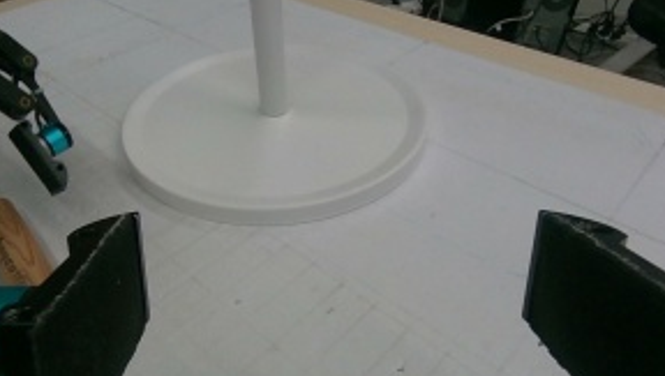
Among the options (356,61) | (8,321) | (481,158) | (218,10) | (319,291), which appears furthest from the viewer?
(218,10)

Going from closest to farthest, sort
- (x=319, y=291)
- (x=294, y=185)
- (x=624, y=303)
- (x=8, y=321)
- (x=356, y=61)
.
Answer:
1. (x=8, y=321)
2. (x=624, y=303)
3. (x=319, y=291)
4. (x=294, y=185)
5. (x=356, y=61)

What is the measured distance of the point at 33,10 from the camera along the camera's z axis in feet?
1.74

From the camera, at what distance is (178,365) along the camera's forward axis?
0.676 feet

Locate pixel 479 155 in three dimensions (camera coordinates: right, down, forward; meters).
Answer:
(0.091, -0.020, 0.329)

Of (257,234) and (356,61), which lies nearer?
(257,234)

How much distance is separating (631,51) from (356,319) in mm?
1940

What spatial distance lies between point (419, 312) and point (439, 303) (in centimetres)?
1.2

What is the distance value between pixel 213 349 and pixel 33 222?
0.14 meters

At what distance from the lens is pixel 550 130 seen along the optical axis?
350 mm

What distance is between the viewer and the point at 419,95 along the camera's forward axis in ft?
1.20

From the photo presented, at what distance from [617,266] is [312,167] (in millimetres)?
227

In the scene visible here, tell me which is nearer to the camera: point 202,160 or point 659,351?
point 659,351

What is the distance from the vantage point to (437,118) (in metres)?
0.36

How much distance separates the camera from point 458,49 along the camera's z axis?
1.468 ft

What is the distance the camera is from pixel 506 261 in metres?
0.26

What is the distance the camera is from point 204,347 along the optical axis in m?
0.21

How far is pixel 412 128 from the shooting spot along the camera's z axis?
333 mm

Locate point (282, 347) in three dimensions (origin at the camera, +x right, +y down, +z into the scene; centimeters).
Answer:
(-2.2, 7.0, 21.5)

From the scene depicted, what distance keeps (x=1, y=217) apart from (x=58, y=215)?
3.7 centimetres

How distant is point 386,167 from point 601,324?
21.8cm

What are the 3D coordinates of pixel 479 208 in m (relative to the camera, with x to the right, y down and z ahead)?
(0.081, 0.012, 0.288)

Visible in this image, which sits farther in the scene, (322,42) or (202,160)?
(322,42)
